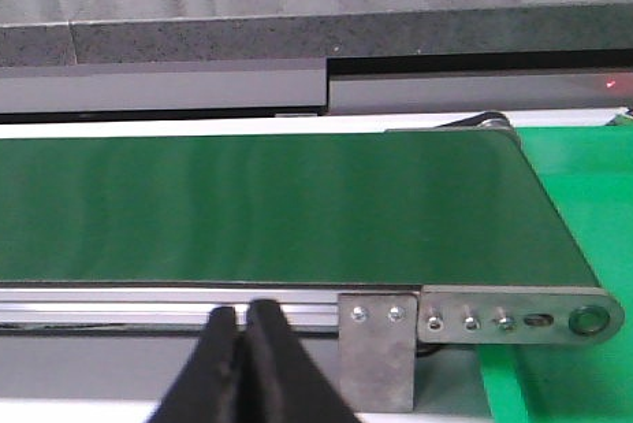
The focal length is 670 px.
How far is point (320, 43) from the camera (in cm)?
57.7
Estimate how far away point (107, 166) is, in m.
0.41
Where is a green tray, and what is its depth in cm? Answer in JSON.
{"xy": [598, 405], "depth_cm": 30.9}
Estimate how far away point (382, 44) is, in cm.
57.3
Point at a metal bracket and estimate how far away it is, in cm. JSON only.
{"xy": [380, 344], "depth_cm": 29.9}
